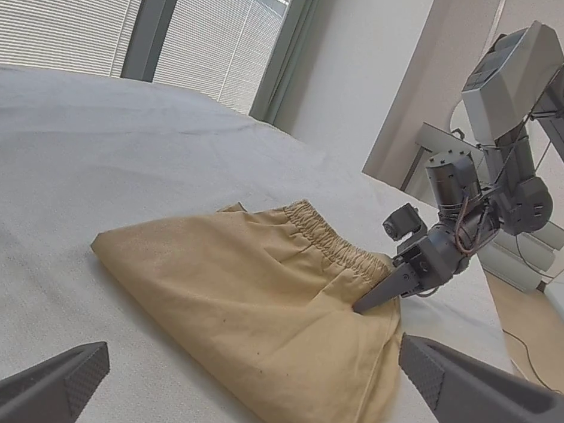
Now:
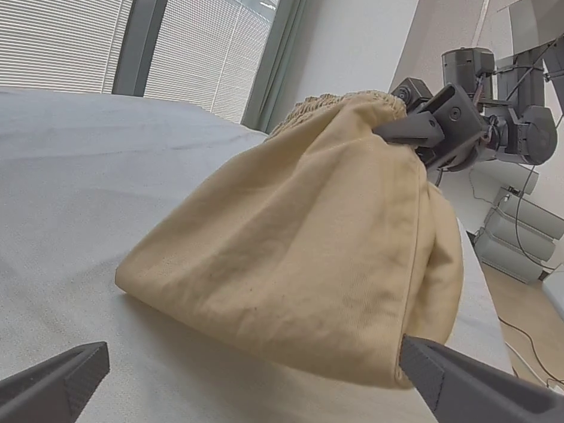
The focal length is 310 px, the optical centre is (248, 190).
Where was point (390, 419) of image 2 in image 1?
[393, 410]
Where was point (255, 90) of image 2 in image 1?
[265, 83]
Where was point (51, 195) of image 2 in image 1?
[56, 170]
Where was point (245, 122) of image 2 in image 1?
[253, 113]
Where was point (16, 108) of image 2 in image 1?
[24, 86]
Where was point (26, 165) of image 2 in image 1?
[32, 139]
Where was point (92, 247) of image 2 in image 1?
[96, 222]
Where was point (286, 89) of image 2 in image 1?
[295, 84]
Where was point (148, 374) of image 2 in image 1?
[149, 352]
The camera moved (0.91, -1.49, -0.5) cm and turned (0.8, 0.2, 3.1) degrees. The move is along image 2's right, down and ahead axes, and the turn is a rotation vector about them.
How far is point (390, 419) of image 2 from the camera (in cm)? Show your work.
Match in image 1: (393, 410)
Lens distortion: too large to triangulate
Estimated depth ≈ 21.3 cm
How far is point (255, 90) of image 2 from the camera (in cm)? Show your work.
Match in image 1: (265, 83)
Lens distortion: small
Corrected for the turn = (265, 83) rotated by (-0.8, -0.2, -3.1) degrees = (258, 87)
Disparity in x = 258 - 255 = 3 px, too small to triangulate
Estimated depth ≈ 205.3 cm
